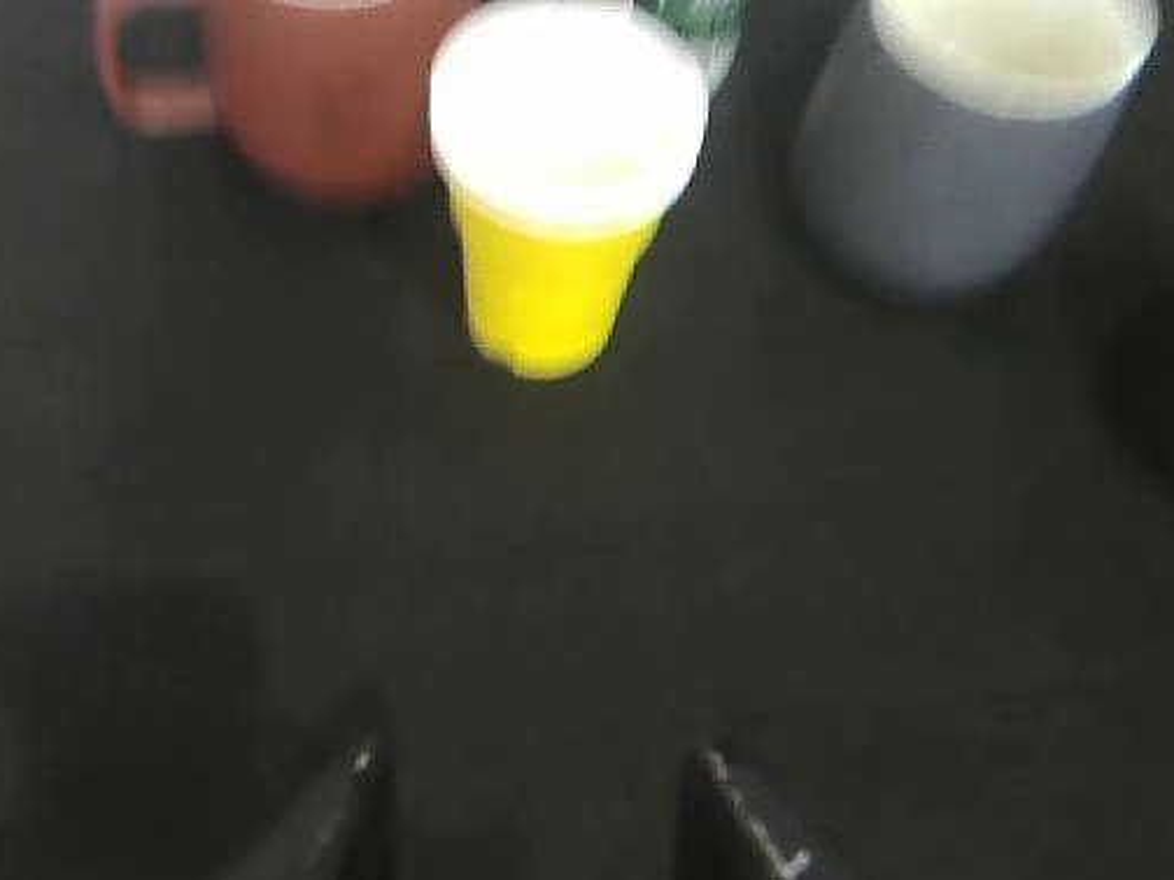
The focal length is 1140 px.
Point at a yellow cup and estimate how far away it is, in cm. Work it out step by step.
Position in the image: (555, 196)
Endpoints: (446, 189), (683, 189)
Size in the image = 683 - 446 = 237 px
Physical size ≈ 6.2 cm
Distance = focal length · physical size / size in the image = 1140 · 6.2 / 237 = 29.8 cm
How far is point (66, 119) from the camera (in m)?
0.397
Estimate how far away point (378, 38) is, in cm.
33.1
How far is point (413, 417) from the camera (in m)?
0.349
